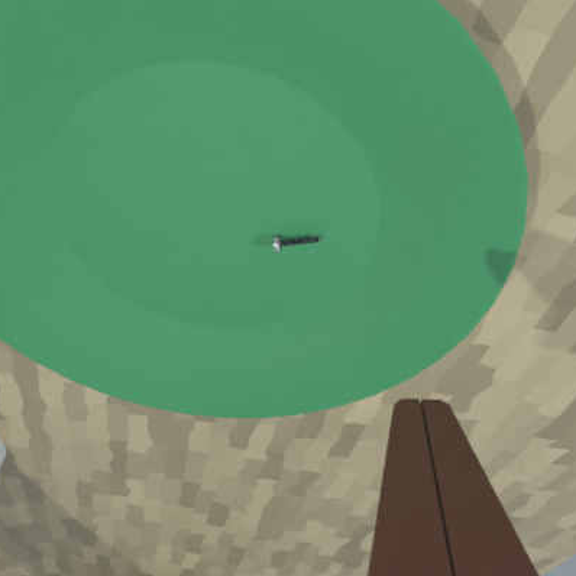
Give me the depth of the plate located at (194, 139).
roughly 19.7 cm
What depth would a depth sensor at the camera report for the bolt located at (293, 242)?
roughly 22.6 cm
Kindly provide the distance between the bolt located at (293, 242) and the plate located at (194, 139).
roughly 6.0 cm
The spot at (172, 378) or the spot at (123, 429): which one is farther away from the camera?
the spot at (123, 429)
Which object has the greater depth, the spot at (468, 170) or the spot at (214, 397)?
the spot at (214, 397)
What depth does the camera see the spot at (256, 327) at?
roughly 27.4 cm
Tell which is farther away: the spot at (84, 432) or the spot at (466, 304).
the spot at (84, 432)
